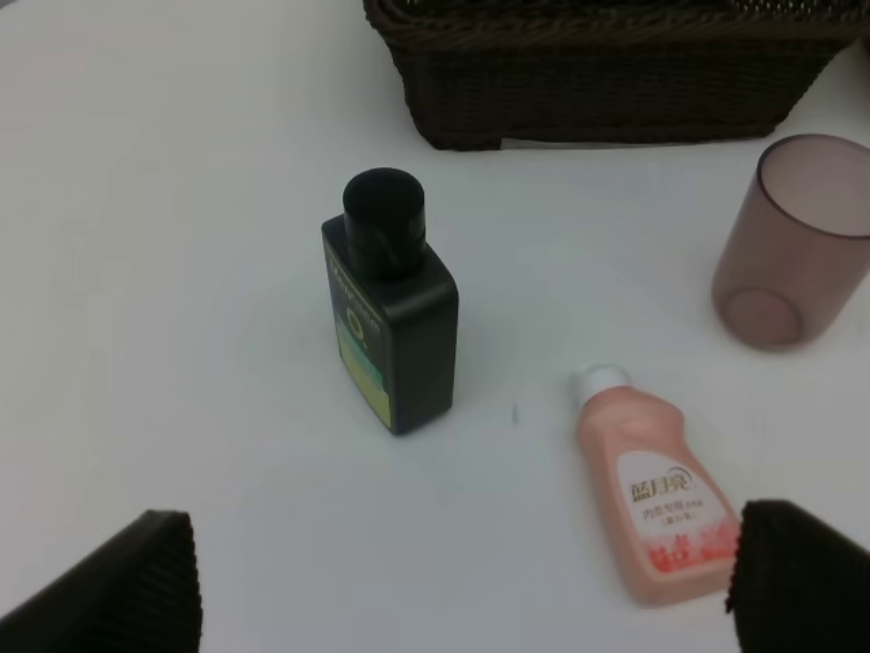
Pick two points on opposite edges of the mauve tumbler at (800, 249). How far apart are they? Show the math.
True size ≈ 11.6 cm
Edge pixels: (761, 349), (844, 139)
Size in the image = √((844 - 761)² + (349 - 139)²) = 226 px
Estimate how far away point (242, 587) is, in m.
0.378
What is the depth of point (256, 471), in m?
0.411
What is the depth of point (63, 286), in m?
0.478
